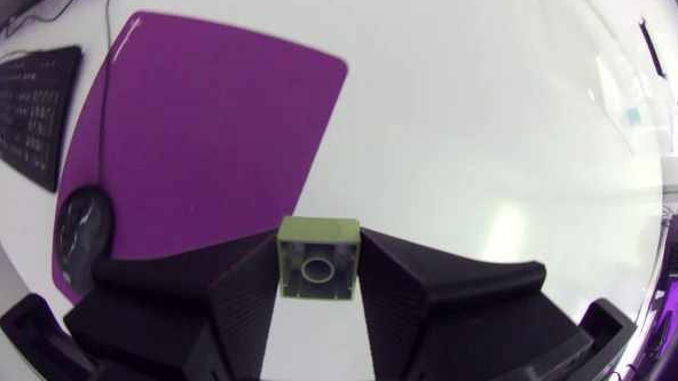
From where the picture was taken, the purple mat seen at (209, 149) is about 18.1 centimeters away.
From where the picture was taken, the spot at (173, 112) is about 17.6 centimeters away.
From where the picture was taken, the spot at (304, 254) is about 9.9 centimeters away.
